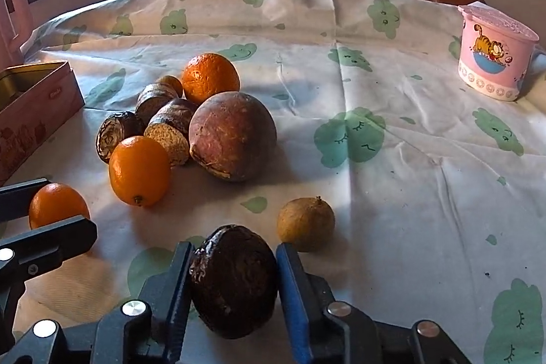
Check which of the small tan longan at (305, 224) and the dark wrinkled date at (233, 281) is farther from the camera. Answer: The small tan longan.
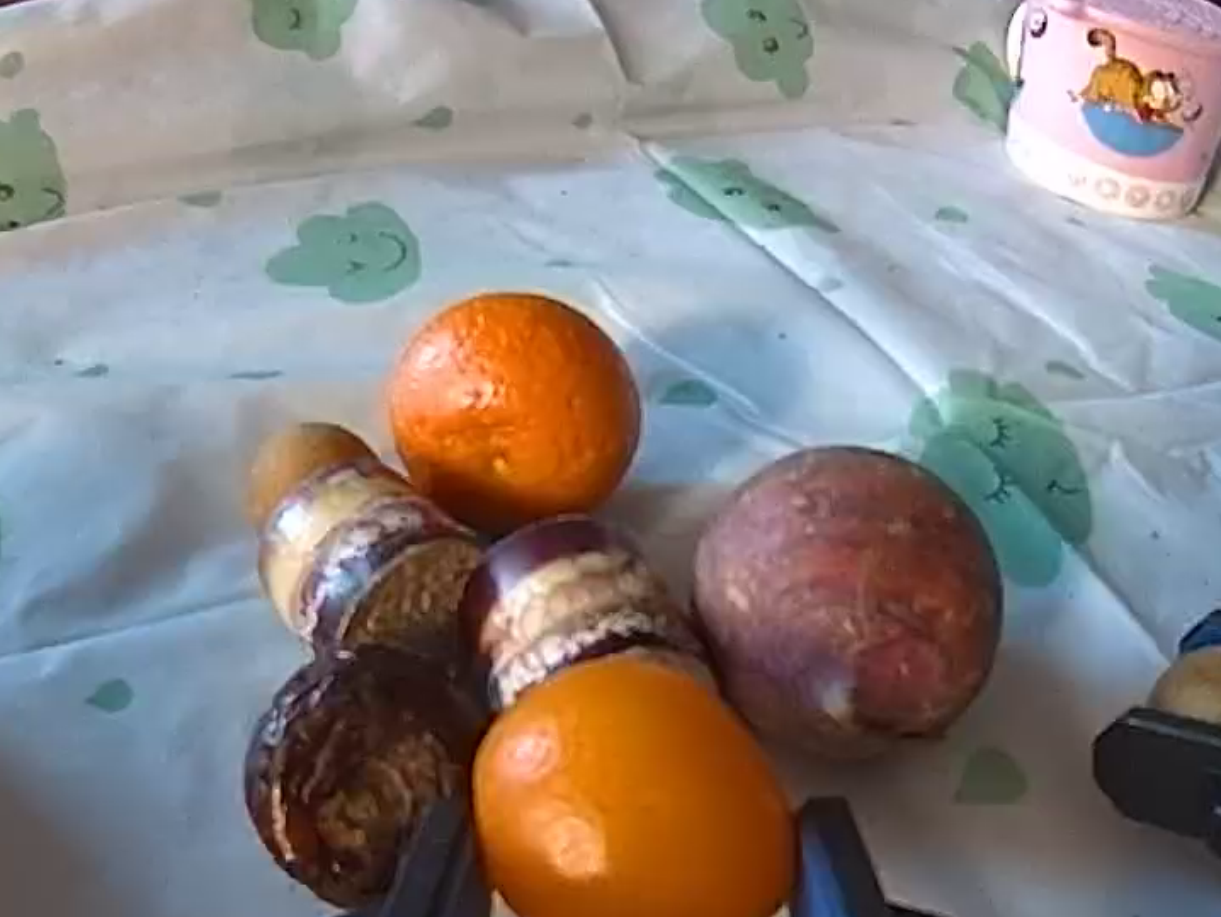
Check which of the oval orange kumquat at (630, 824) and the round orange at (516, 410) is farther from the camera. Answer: The round orange.
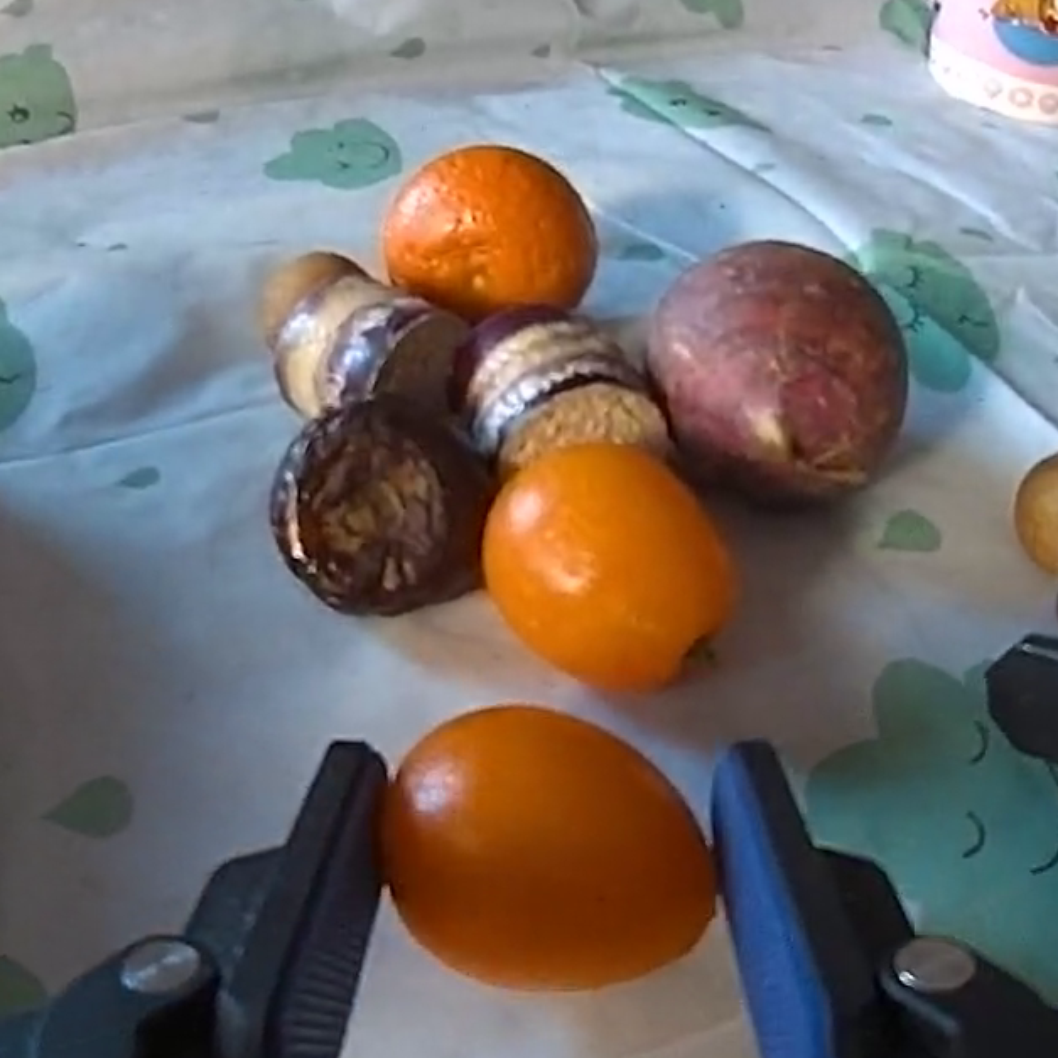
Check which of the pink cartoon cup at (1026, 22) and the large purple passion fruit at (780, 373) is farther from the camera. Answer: The pink cartoon cup.
